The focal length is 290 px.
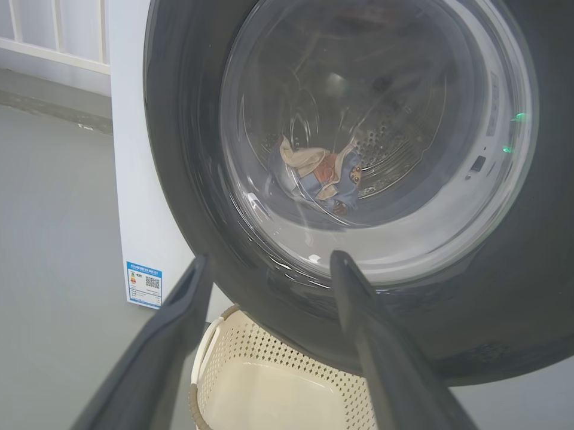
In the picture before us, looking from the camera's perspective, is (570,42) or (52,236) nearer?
(570,42)

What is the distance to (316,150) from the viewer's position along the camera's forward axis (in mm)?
438

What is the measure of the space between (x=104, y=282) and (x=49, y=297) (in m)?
0.096

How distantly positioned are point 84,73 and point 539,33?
1.262m

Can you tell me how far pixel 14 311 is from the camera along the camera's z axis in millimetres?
497

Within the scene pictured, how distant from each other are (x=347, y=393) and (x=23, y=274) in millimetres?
668

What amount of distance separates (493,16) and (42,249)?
0.854 m

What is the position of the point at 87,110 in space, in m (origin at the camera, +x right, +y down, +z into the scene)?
(-0.697, -0.367, 0.975)

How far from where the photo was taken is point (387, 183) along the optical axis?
0.434 m

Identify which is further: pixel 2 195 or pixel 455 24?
pixel 2 195

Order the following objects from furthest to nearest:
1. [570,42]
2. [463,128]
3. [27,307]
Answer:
1. [27,307]
2. [463,128]
3. [570,42]

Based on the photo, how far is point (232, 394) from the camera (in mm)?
495

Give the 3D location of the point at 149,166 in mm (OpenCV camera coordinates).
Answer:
(-190, -67, 396)

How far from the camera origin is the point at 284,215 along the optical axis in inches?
17.04

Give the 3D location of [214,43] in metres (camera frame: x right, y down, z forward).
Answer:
(-0.078, -0.183, 0.302)

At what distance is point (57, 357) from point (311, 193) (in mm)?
492

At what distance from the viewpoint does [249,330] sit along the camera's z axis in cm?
51.1

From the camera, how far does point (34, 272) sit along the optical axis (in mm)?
569

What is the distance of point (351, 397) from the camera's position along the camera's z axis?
20.34 inches

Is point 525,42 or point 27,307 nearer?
point 525,42

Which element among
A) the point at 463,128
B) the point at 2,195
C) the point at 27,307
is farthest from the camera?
the point at 2,195

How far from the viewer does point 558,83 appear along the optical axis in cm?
26.2
